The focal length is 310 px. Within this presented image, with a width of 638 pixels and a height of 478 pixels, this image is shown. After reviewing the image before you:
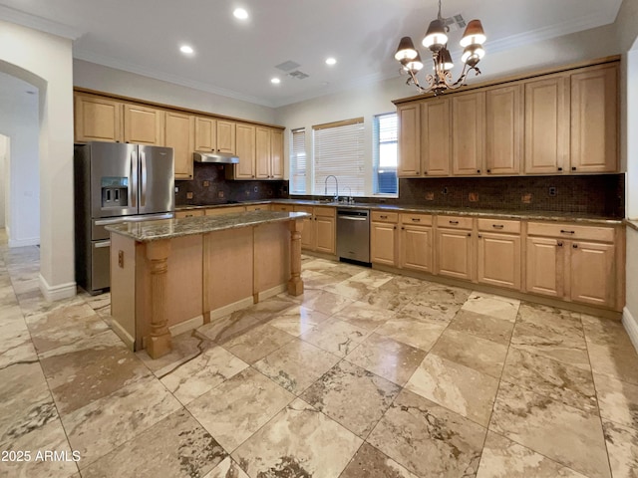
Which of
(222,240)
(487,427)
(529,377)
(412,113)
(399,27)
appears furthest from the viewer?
(412,113)

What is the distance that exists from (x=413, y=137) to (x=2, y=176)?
39.7 ft

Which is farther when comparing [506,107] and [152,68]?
[152,68]

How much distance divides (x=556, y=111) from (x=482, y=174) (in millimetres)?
970

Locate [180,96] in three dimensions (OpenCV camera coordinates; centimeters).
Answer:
(-240, -249, 546)

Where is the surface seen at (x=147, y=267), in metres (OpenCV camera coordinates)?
(-1.35, 0.22, 2.47)

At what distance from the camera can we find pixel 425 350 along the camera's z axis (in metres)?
2.51

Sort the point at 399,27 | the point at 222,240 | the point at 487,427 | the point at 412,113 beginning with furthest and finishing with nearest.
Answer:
the point at 412,113 → the point at 399,27 → the point at 222,240 → the point at 487,427

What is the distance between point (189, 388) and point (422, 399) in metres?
1.47

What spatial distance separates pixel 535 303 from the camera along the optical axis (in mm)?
3525

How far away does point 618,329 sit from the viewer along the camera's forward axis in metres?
2.86

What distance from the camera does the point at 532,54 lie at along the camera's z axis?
3.89m

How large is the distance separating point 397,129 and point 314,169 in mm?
2102

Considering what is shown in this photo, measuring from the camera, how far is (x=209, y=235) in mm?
2928

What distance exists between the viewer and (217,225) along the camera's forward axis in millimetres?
2809

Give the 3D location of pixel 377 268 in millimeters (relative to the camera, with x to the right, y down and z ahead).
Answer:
(914, 461, 4922)

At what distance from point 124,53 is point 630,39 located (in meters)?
5.78

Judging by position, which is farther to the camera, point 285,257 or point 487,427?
point 285,257

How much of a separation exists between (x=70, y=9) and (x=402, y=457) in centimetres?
491

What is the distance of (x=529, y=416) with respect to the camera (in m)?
1.77

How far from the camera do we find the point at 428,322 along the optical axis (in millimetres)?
3027

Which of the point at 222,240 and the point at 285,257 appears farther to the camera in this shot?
the point at 285,257

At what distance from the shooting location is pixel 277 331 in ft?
9.36
